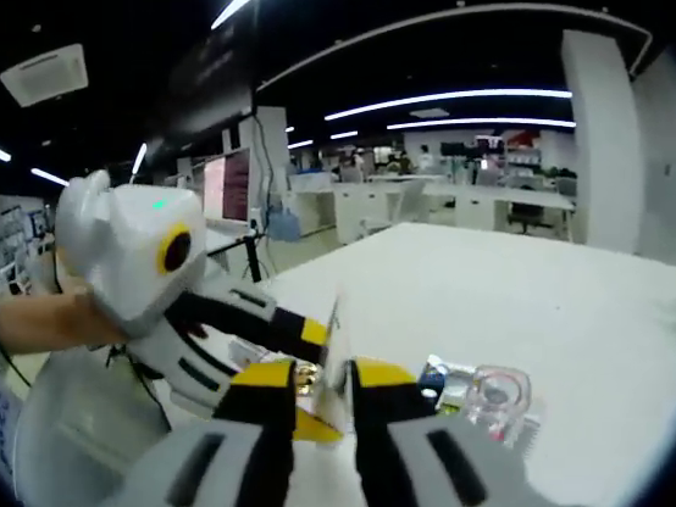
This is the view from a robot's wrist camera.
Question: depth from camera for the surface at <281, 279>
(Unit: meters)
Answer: Roughly 0.695 meters.

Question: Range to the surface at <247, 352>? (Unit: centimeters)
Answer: Roughly 36.1 centimeters.

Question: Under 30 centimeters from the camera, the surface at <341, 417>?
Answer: Yes.

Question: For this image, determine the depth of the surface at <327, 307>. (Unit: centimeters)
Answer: Roughly 53.0 centimeters.

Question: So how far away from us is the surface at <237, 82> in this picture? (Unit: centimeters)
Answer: Roughly 45.6 centimeters.

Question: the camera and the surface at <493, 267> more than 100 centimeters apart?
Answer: No.

